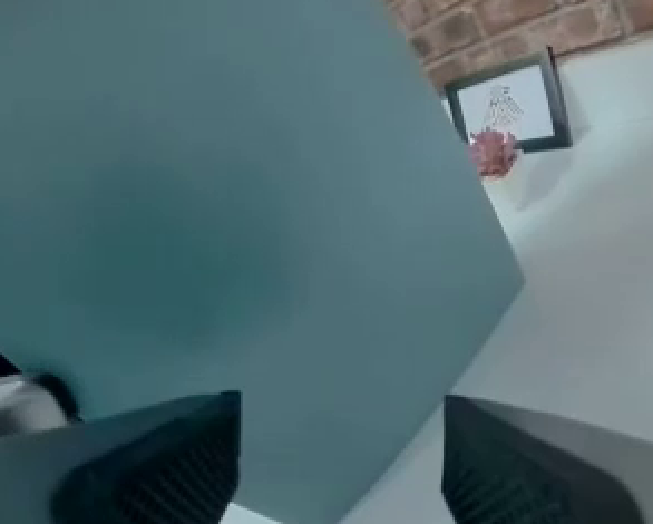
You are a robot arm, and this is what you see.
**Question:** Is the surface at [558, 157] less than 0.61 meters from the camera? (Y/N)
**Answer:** Y

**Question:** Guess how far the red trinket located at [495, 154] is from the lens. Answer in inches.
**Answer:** 11.1 inches

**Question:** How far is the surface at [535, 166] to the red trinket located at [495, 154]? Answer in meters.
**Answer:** 0.093 meters

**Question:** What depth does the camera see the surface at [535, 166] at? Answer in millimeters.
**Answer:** 332 millimeters

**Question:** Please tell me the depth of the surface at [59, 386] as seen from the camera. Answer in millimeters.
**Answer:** 108 millimeters

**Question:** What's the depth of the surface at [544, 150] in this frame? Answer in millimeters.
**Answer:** 337 millimeters

